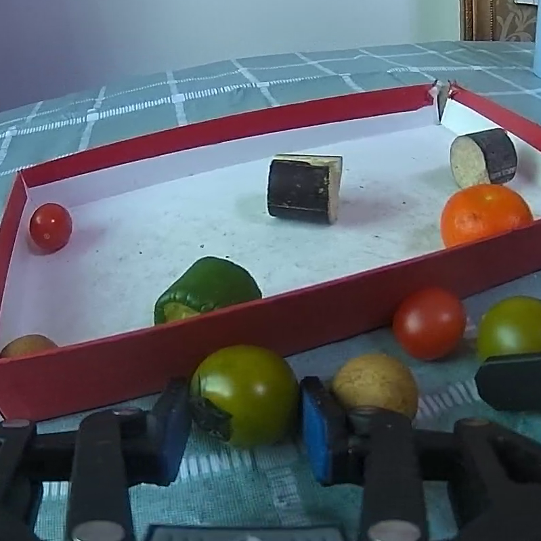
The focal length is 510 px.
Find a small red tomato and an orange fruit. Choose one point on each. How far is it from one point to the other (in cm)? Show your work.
Small red tomato: pixel (428, 322), depth ≈ 17.5 cm
Orange fruit: pixel (477, 212), depth ≈ 21.2 cm
Difference across the image ≈ 5.9 cm
Depth difference = 21.2 - 17.5 = 3.7 cm
Distance = sqrt(difference across the image^2 + depth difference^2) = sqrt(5.9^2 + 3.7^2) = 7.0 cm
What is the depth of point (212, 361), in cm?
15.2
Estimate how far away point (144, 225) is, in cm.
29.1
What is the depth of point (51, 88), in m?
1.23
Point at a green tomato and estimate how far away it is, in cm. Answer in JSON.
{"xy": [518, 325], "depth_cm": 15.4}
